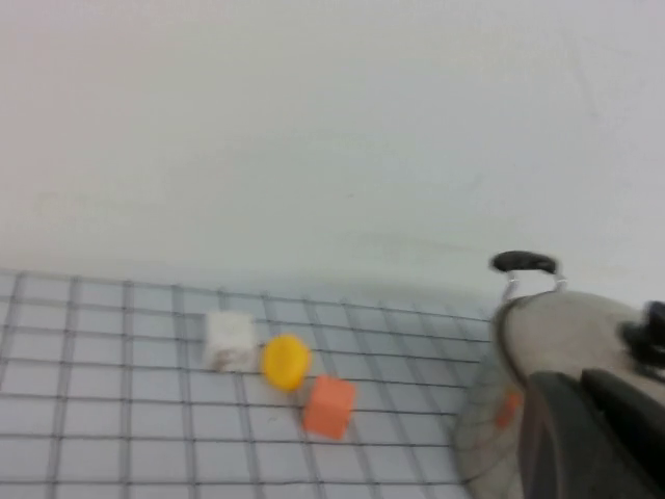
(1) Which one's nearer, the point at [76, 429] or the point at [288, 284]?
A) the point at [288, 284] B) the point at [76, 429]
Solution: B
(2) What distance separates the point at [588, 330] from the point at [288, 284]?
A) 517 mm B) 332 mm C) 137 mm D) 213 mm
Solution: B
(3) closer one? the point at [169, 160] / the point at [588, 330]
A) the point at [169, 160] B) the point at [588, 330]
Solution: B
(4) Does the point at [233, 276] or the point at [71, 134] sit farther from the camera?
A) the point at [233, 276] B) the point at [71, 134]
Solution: A
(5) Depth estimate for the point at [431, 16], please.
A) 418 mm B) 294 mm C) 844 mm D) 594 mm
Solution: D
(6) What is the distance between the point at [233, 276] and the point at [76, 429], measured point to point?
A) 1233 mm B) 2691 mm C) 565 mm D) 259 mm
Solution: D
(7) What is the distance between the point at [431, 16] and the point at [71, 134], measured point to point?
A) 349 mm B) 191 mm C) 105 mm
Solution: A
